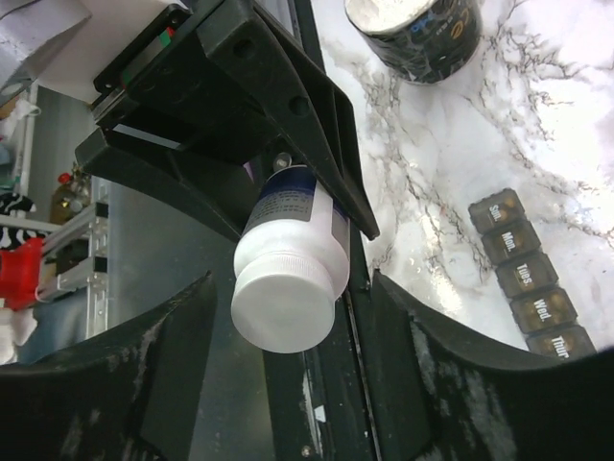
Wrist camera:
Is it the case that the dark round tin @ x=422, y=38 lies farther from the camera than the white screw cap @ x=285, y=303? Yes
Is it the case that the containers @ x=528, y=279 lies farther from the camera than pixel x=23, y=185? No
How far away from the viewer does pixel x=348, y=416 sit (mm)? 383
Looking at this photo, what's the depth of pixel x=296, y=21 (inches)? 21.1
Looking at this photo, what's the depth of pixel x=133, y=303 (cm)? 65.5
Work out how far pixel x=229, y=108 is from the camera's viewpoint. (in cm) 17.6
